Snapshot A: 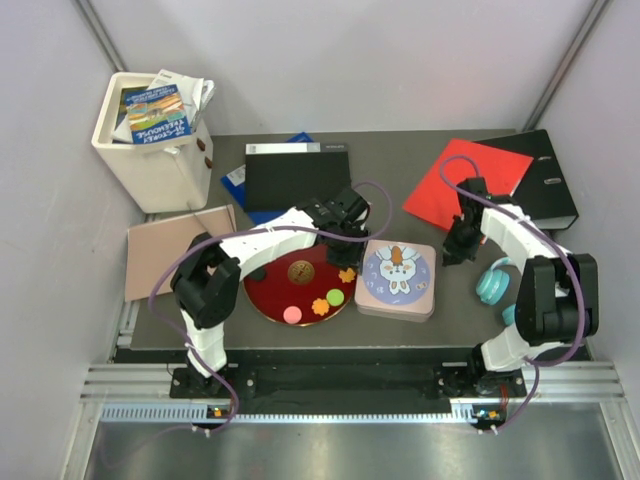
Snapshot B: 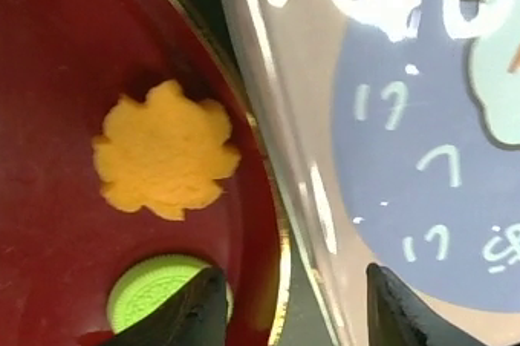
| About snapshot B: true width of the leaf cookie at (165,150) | 41 millimeters |
